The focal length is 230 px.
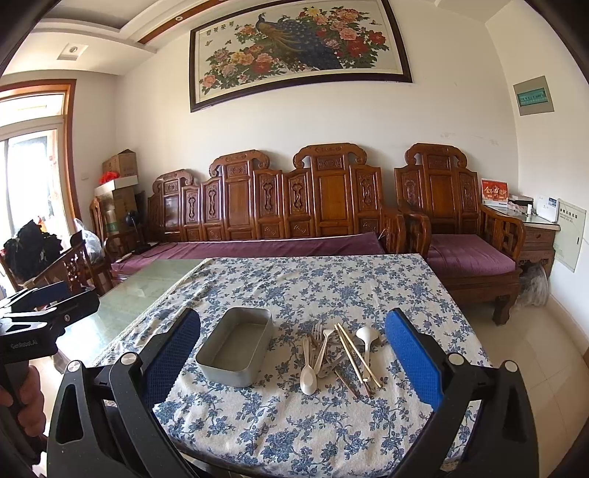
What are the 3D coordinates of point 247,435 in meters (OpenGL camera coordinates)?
(-0.075, -0.313, -0.276)

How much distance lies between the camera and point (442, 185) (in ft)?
4.342

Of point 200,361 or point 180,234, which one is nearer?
point 200,361

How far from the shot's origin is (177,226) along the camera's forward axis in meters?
1.864

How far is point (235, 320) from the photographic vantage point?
571 millimetres

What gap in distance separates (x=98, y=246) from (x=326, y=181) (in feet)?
6.719

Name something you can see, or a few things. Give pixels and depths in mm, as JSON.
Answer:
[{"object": "tabletop", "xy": [331, 283], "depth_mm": 742}, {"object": "grey rectangular metal tin", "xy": [236, 349], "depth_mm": 485}]

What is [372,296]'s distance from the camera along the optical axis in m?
0.638

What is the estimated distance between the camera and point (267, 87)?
1414mm

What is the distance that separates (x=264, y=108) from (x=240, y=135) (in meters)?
0.287

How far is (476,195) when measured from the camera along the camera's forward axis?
1253 millimetres

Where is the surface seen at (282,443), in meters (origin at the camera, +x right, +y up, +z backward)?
(-0.017, -0.312, -0.262)

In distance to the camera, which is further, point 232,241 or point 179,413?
point 232,241

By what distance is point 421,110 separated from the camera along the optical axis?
48.94 inches

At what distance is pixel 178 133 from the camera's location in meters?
1.687

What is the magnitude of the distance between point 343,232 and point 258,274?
86.3 centimetres

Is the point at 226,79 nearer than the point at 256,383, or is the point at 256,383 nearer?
the point at 256,383

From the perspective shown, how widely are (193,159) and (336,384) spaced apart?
196.9 centimetres
